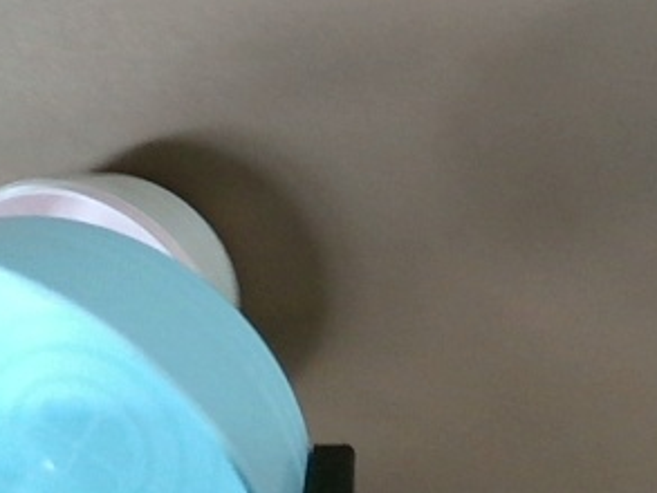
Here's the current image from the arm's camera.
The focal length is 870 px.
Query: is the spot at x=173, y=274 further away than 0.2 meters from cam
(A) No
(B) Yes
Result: (A) No
